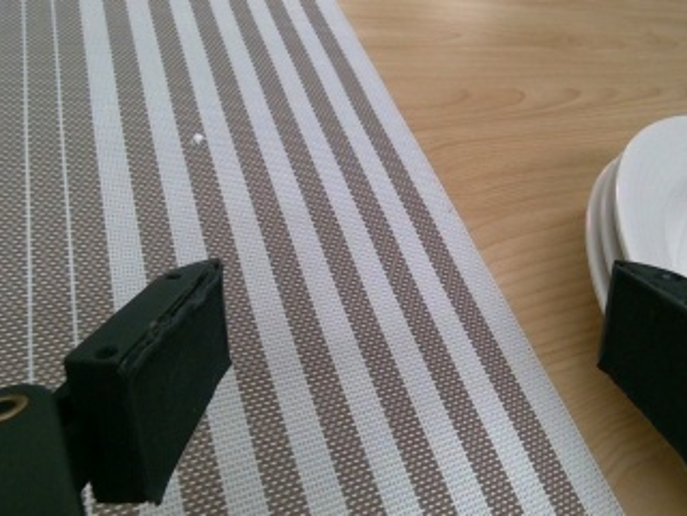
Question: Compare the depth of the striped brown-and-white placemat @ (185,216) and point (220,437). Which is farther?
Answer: striped brown-and-white placemat @ (185,216)

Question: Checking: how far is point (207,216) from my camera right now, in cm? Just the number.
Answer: 19.2

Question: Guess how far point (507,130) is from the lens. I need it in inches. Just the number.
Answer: 10.5

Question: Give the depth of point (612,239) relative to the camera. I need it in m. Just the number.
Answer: 0.166

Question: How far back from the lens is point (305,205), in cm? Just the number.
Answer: 20.5

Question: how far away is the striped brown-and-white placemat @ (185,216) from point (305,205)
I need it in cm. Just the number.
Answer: 4.9

